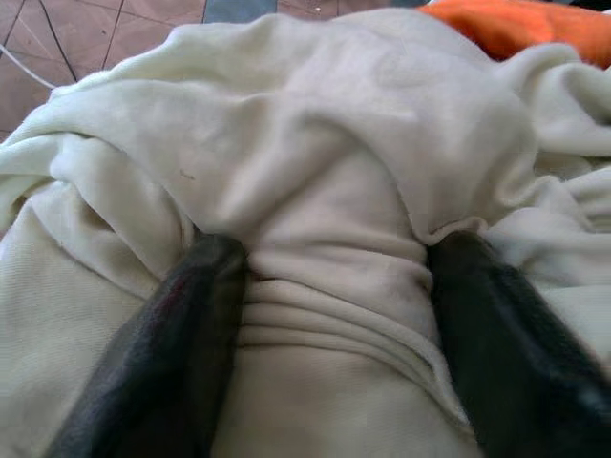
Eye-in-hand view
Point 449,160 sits 9.0 cm from the camera.
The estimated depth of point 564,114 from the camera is 9.4 cm.
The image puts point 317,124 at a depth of 9.4 cm.
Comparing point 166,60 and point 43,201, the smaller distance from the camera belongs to point 43,201.
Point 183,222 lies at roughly 9.1 cm from the camera.
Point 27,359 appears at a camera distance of 7.6 cm.
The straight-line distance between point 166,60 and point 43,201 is 5.1 cm.
